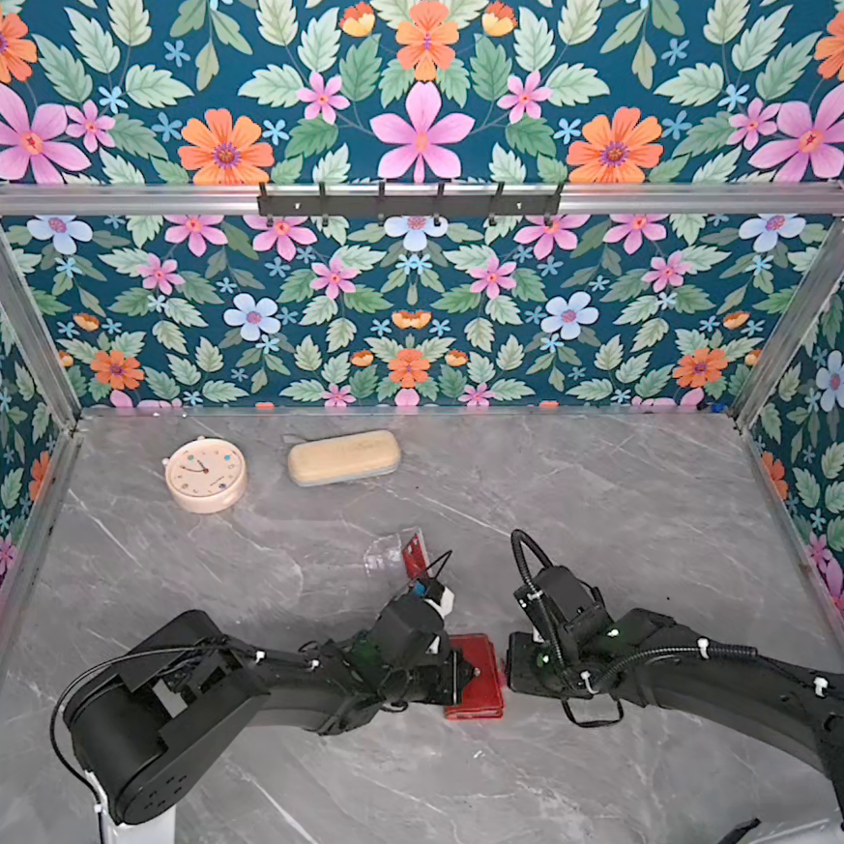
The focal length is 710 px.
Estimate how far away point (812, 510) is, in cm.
109.6
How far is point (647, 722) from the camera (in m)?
0.895
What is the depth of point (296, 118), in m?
0.879
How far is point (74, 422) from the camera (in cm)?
125.3
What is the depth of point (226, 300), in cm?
109.8
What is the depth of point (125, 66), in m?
0.829
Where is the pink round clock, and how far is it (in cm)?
(206, 474), 111.9 cm
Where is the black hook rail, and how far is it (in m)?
(384, 206), 0.938 m
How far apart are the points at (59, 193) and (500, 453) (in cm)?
75.6
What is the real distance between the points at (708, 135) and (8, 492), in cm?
111.5
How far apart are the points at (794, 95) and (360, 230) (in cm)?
56.1
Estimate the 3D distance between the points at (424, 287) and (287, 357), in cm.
26.5
